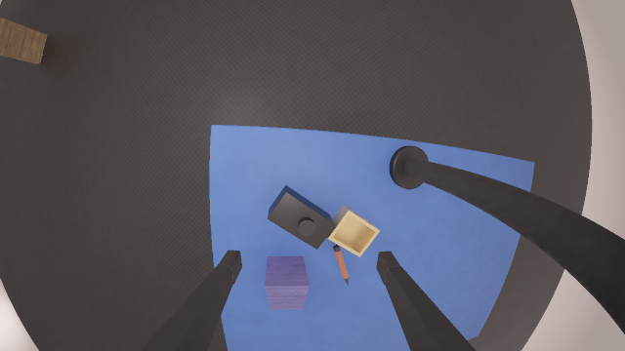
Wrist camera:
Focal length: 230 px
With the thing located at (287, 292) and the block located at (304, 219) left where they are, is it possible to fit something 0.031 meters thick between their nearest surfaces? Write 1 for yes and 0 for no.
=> 1
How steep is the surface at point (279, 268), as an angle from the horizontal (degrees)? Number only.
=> 90
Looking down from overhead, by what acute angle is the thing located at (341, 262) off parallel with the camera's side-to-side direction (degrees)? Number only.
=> 73
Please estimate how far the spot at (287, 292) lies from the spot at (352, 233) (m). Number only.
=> 0.175
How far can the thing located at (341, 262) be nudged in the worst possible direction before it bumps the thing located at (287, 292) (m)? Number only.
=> 0.064
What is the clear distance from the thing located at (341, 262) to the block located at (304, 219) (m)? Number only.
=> 0.048
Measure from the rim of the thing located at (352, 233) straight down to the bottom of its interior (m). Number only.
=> 0.031
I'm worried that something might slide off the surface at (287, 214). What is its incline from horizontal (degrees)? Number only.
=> 0
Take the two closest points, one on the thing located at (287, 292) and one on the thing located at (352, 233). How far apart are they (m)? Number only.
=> 0.070
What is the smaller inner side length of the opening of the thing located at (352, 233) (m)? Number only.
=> 0.053
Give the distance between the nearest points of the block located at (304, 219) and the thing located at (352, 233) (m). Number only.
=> 0.012
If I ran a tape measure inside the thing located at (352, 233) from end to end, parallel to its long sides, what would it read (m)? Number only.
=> 0.068
